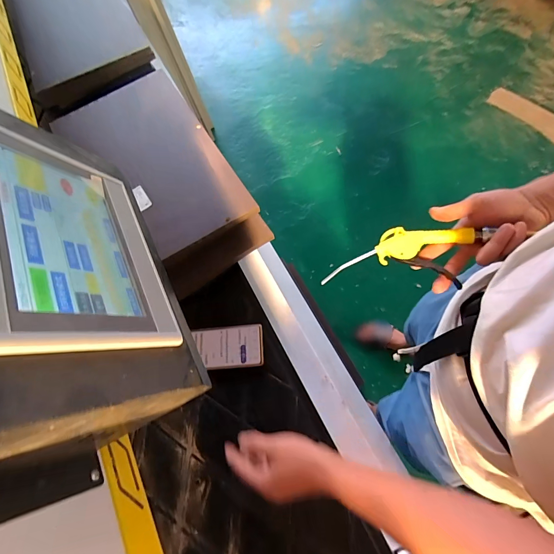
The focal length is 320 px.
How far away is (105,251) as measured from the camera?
270mm

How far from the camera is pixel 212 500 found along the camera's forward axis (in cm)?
50.7

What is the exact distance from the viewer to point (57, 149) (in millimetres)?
299

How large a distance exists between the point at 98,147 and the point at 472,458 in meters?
0.917

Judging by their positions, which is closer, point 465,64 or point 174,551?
point 174,551

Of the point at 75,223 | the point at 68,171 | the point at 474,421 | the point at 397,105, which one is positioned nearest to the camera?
the point at 75,223

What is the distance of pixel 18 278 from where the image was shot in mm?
193

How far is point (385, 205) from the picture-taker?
5.474 feet

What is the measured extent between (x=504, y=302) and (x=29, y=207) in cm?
45.7

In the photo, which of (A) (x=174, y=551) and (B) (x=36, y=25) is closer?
(A) (x=174, y=551)

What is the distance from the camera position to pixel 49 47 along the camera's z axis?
3.363 feet

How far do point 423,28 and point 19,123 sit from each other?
2782 mm

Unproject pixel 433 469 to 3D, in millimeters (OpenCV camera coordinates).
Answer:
(268, 330, 539)

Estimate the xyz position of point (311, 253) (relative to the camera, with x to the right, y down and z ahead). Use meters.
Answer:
(0.173, -0.114, 1.561)

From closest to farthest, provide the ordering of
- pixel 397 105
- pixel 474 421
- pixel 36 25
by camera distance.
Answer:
pixel 474 421
pixel 36 25
pixel 397 105

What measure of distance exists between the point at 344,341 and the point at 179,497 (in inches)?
40.70

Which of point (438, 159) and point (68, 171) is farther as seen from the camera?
point (438, 159)

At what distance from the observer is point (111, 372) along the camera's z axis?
21.0cm

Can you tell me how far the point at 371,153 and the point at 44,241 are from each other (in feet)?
6.134

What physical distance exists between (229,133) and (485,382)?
1911 mm

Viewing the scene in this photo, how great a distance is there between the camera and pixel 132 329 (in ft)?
0.776

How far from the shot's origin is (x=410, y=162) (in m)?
1.770

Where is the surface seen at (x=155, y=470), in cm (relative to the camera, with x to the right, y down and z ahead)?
(-20.7, 32.9, 53.7)
